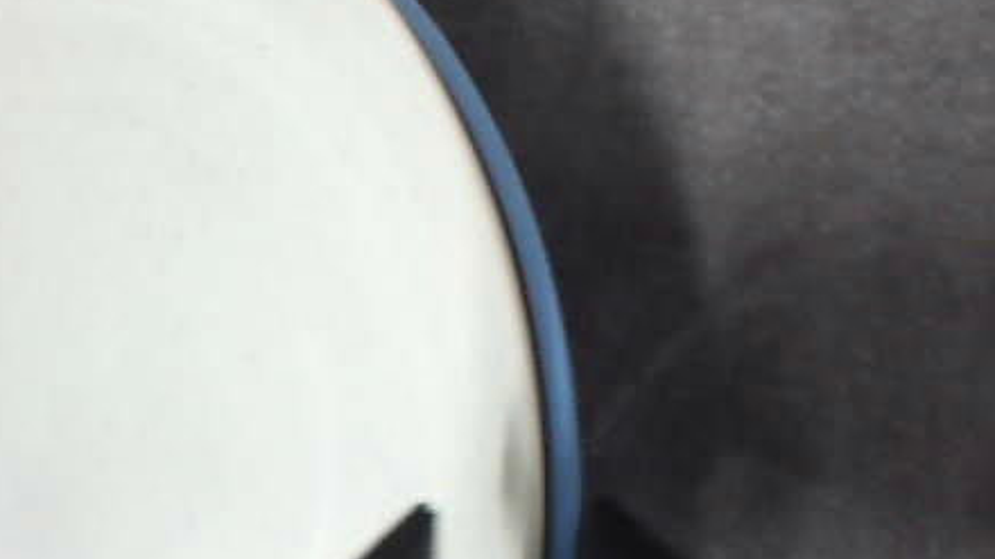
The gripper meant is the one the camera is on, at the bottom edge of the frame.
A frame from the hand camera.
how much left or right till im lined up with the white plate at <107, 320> My estimate is 6.8 centimeters to the left.
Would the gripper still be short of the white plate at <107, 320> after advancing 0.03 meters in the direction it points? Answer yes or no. yes
